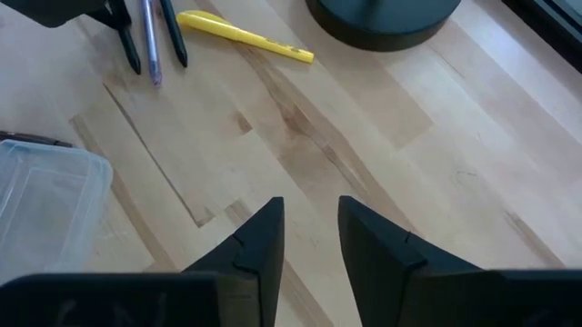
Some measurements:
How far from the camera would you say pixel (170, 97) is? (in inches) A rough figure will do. 11 in
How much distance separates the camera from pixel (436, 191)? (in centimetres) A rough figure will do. 25 cm
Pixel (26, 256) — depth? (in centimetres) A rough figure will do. 25 cm
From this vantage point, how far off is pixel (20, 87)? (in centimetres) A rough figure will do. 28 cm
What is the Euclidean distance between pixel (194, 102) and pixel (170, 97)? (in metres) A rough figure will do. 0.02 m
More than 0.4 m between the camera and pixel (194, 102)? no
